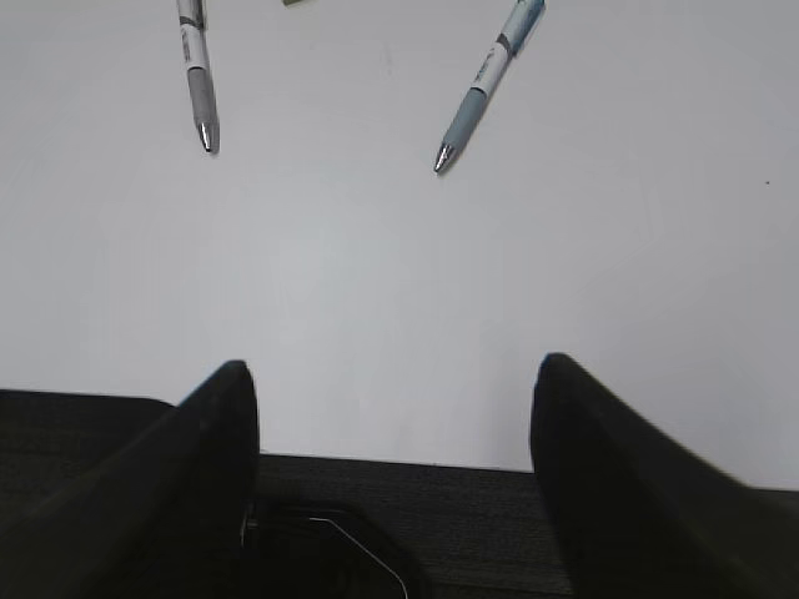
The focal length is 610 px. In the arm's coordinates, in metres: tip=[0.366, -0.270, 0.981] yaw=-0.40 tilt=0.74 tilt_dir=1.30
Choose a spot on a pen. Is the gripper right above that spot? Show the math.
Pen: at (508, 43)
Where the gripper would land: (433, 442)
Offset right in the image ≈ 0.050 m
Offset up in the image ≈ 0.224 m
Image right, in the arm's axes = (cos(yaw), sin(yaw)) = (cos(-0.40), sin(-0.40)) = (0.921, -0.389)
Image up, in the arm's axes = (-sin(yaw), cos(yaw)) = (0.389, 0.921)
Move = offset right × image right + offset up × image up = 0.050 × (0.921, -0.389) + 0.224 × (0.389, 0.921) = (0.133, 0.187) m
Target = tip + move = (0.366, -0.270) + (0.133, 0.187) = (0.499, -0.083) m
Distance to move = √(0.133² + 0.187²) = 0.229 m
Lined up (within 0.02 m)? 0.229 ≥ 0.02, so no
